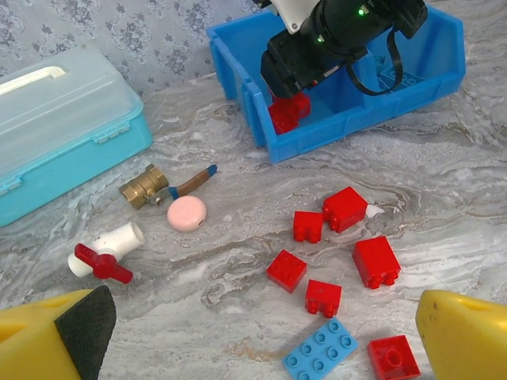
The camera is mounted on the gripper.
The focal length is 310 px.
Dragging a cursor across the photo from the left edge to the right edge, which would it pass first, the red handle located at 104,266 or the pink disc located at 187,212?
the red handle

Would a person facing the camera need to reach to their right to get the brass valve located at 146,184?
yes

